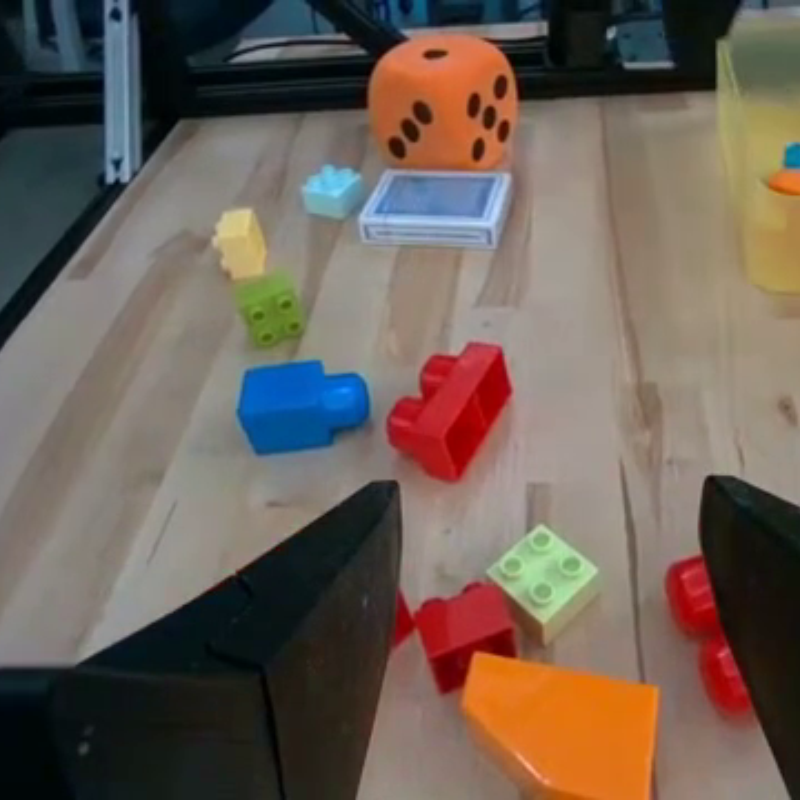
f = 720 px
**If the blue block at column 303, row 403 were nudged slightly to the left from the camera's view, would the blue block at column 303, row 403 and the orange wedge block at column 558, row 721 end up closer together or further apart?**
further apart

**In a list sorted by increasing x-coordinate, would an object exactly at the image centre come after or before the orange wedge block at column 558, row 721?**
before

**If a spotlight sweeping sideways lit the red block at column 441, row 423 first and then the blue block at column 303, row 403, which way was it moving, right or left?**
left

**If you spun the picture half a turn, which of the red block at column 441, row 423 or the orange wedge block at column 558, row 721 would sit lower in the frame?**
the red block

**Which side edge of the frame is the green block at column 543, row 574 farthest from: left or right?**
left

